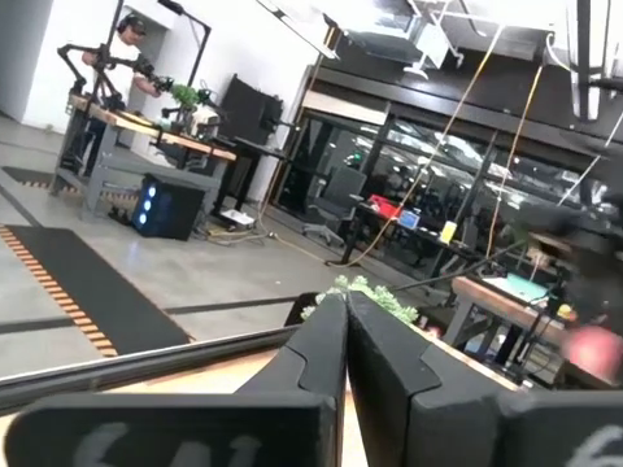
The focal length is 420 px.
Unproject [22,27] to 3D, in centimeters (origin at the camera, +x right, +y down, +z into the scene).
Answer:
(-302.0, -215.0, 431.2)

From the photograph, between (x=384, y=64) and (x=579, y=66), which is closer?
(x=579, y=66)

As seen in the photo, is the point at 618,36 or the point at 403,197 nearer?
the point at 618,36

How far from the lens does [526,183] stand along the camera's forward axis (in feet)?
14.395

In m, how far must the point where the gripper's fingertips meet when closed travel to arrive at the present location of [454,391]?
0.053

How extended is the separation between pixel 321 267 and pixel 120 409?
14.530 ft

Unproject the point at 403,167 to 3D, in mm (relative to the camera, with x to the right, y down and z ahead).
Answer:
(1043, -749, 4842)

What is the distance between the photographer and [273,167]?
5.115 m

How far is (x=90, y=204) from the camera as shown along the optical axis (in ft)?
10.036

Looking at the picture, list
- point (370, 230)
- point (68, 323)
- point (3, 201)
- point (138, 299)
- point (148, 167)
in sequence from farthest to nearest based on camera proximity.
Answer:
point (370, 230), point (148, 167), point (3, 201), point (138, 299), point (68, 323)

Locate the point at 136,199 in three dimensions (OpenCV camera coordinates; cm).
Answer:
(-137.9, -27.1, 328.7)

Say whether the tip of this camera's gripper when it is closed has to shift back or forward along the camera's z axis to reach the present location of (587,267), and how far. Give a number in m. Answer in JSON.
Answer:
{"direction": "forward", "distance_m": 0.193}

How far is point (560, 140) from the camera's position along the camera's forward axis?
14.090 ft

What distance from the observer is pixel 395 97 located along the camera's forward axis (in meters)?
4.950

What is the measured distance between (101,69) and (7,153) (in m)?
1.660

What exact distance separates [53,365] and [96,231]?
1.638m

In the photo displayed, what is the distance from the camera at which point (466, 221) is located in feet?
14.549

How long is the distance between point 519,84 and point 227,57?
3.158 m

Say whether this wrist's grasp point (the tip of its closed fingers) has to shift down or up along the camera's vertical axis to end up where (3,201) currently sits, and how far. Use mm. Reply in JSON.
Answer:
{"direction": "up", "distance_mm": 239}

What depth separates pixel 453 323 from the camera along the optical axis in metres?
2.178

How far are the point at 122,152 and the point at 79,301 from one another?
1.692m

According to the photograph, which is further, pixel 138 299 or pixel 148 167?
pixel 148 167

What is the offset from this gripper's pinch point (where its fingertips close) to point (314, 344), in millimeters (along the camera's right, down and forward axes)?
(-8, 0, -35)

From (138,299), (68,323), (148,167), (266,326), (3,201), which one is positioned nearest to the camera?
(68,323)

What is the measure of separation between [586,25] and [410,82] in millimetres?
1992

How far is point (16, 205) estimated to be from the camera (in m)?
2.843

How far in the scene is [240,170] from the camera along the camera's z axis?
4213 mm
